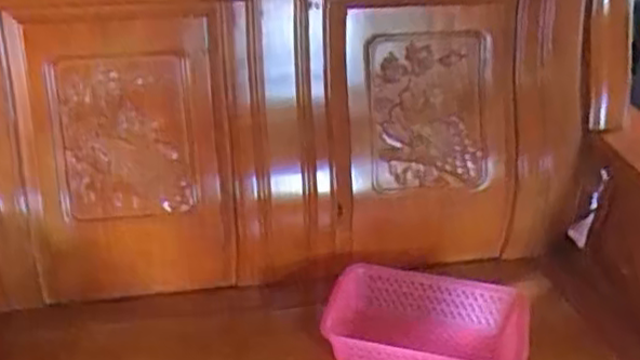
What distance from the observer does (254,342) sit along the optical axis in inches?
46.52

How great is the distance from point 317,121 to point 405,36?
0.191 metres

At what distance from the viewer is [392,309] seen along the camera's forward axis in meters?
1.229

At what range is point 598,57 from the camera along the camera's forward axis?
145.2cm

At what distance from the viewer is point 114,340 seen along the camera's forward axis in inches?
45.33

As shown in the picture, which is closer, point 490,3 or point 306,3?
point 306,3

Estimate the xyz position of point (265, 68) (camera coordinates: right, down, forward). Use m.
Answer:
(-0.082, -0.163, 1.132)

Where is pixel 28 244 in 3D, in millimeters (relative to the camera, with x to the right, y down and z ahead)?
(-461, 102, 1168)

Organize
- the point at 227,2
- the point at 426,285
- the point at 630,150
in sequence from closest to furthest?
the point at 227,2, the point at 426,285, the point at 630,150

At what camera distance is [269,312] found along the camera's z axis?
4.076 ft

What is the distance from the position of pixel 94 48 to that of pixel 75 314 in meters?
0.434

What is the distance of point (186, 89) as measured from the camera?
3.619 feet

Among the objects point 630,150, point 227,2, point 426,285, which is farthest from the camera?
point 630,150

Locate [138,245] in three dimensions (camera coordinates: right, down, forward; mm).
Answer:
(-287, 104, 1177)

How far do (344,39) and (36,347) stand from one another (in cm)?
66.5

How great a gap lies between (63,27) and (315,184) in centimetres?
46.4

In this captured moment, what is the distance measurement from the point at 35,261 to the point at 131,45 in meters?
0.388

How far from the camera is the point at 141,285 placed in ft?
3.969

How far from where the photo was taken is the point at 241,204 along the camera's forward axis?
1242 millimetres

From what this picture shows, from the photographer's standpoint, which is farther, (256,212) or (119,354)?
(256,212)

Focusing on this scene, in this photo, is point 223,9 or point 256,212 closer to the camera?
point 223,9

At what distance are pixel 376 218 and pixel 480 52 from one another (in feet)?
1.051

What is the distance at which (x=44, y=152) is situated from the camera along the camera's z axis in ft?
3.621
